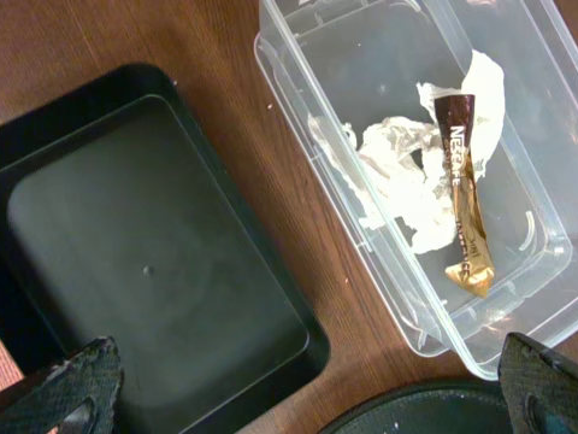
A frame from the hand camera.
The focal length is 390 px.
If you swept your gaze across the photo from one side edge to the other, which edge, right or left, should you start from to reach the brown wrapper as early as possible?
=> right
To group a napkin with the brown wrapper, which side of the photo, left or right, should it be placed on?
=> right
